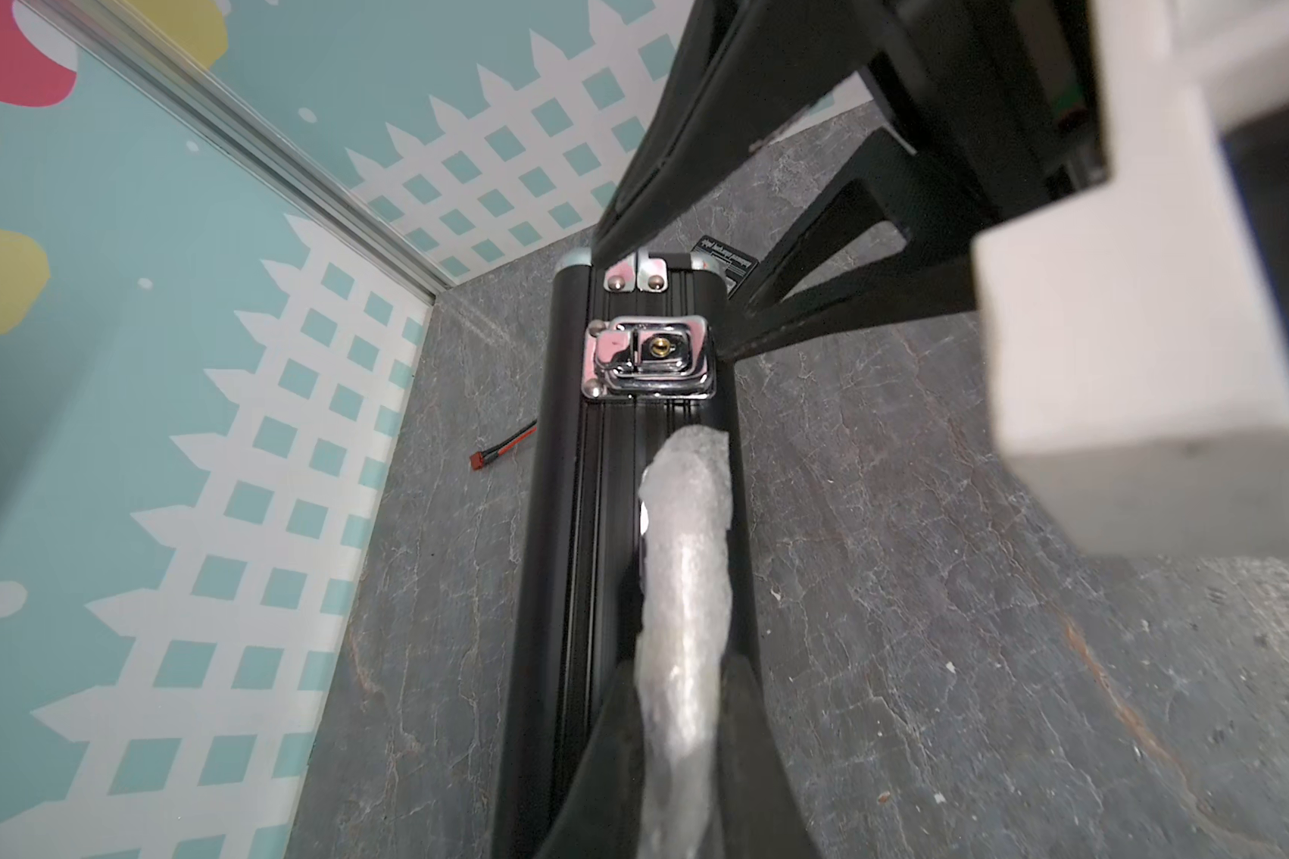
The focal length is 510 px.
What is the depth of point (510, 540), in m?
0.414
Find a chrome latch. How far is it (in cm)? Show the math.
Position in the image: (648, 355)
Opposite edges: (584, 357), (711, 357)
Apparent size = 711 - 584 = 127 px
Real size: about 3.8 cm
Distance = focal length * real size / apparent size = 510 * 3.8 / 127 = 15.3 cm
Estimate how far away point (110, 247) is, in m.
0.401
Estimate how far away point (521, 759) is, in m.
0.109
